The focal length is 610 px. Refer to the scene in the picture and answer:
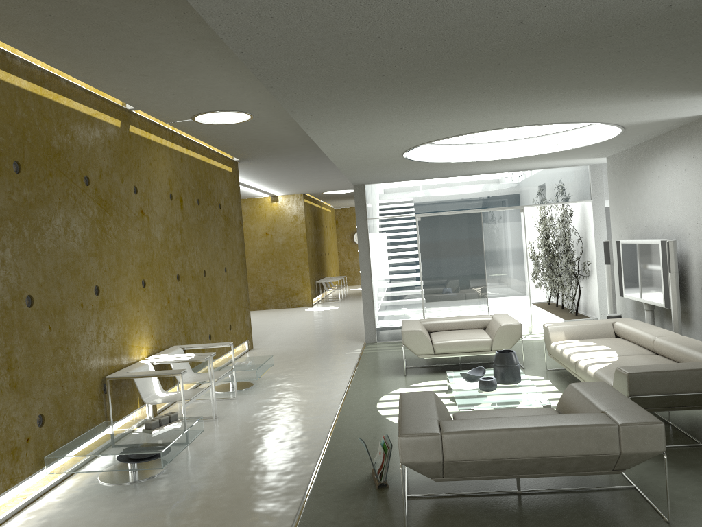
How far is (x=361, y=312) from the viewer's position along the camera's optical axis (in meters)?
15.2

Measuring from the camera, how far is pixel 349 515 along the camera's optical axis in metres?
3.79

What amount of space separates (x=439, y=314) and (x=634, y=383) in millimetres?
5750

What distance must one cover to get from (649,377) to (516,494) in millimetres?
1443

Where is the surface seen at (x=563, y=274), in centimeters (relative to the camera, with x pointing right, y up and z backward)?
(371, -19, -1064)

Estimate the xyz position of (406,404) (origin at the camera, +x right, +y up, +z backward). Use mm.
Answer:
(378, -953, -4112)

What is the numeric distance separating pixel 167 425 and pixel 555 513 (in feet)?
10.1

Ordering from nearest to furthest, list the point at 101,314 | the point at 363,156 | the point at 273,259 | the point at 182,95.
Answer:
1. the point at 101,314
2. the point at 182,95
3. the point at 363,156
4. the point at 273,259

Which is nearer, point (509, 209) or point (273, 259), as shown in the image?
point (509, 209)

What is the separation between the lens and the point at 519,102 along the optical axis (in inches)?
189

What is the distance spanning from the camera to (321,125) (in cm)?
509

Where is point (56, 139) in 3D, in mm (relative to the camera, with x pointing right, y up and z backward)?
(-2454, 1031, -5066)

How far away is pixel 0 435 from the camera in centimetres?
412

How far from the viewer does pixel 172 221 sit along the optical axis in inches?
294

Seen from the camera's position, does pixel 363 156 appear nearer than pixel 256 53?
No

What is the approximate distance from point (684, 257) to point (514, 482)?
4.10m

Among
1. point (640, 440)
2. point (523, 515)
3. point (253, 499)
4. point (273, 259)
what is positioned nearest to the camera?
point (640, 440)

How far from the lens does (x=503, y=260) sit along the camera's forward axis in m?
10.1

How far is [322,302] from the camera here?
1891 centimetres

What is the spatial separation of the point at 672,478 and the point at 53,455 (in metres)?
4.34

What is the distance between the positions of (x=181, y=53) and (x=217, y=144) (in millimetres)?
4072

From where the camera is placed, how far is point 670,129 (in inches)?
269

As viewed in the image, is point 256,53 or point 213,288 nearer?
point 256,53
